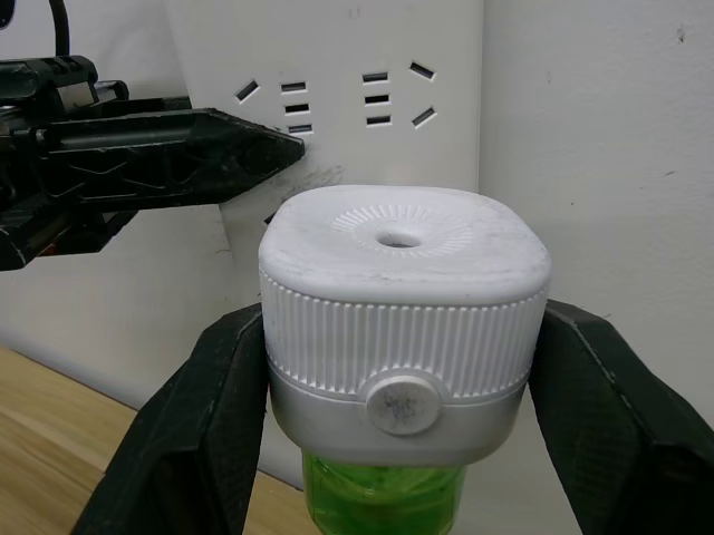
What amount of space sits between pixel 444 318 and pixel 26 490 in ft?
1.357

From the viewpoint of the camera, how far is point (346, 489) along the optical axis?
9.2 centimetres

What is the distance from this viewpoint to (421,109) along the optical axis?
0.142 meters

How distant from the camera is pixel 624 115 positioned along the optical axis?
148 mm

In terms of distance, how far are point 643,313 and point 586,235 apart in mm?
41

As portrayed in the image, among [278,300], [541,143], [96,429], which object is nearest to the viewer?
[278,300]

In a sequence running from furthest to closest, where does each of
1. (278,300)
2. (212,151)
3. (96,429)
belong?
(96,429) → (212,151) → (278,300)

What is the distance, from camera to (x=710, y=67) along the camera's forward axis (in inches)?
5.26

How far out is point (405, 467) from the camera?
8.3 cm

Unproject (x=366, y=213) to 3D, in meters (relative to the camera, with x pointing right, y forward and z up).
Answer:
(0.002, 0.101, 0.013)

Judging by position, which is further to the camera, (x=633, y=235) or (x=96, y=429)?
(x=96, y=429)

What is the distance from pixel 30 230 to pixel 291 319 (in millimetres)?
94

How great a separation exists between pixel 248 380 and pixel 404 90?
10.4 cm

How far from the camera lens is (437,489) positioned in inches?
3.62

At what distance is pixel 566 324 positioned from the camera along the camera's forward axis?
0.263 feet

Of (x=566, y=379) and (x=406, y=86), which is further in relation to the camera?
(x=406, y=86)

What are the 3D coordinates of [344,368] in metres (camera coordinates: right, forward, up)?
(-0.002, 0.074, -0.017)

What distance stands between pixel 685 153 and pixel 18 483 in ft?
1.559

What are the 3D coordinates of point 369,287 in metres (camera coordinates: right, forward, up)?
(0.002, 0.069, -0.003)

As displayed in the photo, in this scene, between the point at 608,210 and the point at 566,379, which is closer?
the point at 566,379

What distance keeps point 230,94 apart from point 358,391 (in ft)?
0.335

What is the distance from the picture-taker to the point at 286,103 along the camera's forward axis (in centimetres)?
13.6

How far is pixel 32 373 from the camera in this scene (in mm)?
450
